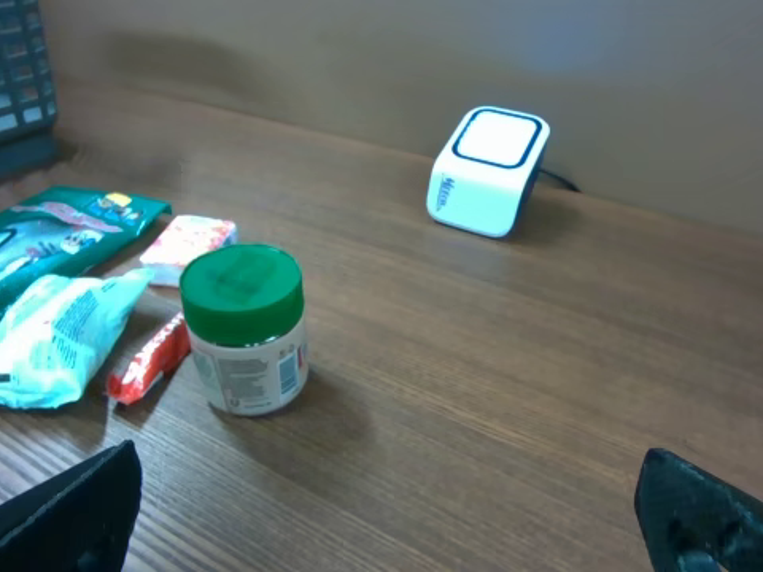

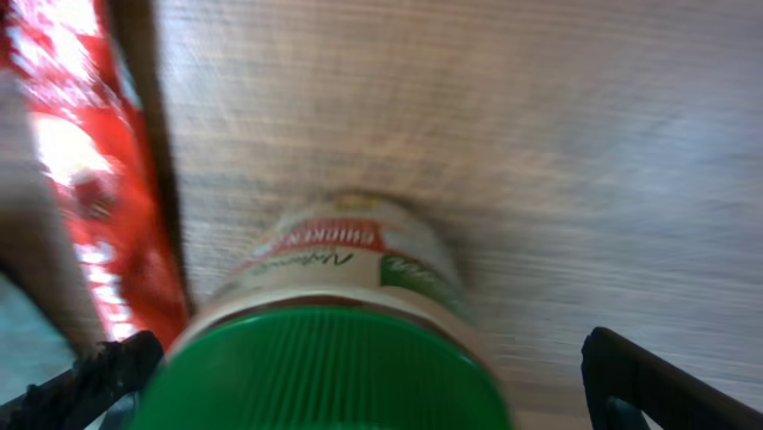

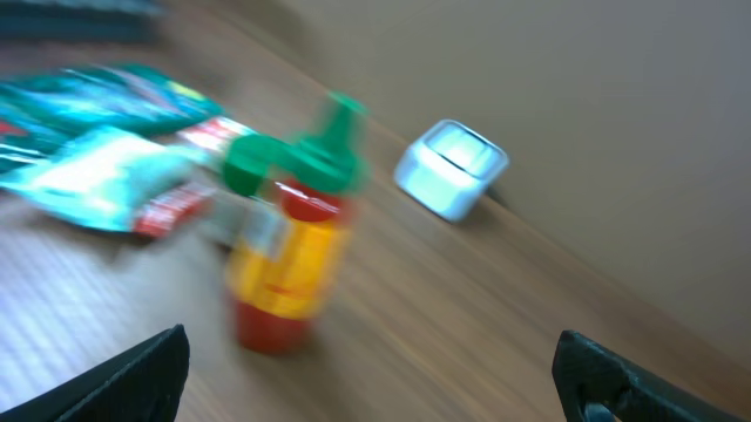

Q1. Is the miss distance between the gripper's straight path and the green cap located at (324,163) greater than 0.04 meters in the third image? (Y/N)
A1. N

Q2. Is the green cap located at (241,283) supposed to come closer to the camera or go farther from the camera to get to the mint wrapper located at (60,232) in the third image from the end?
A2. farther

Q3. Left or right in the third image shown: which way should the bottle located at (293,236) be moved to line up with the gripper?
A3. right

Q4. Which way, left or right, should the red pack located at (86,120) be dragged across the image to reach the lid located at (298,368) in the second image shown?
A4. right

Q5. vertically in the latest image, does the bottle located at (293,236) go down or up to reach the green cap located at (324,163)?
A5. up

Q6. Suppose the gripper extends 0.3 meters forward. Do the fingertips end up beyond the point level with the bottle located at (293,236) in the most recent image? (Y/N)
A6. Y

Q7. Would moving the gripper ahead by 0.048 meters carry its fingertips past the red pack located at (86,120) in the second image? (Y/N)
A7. Y

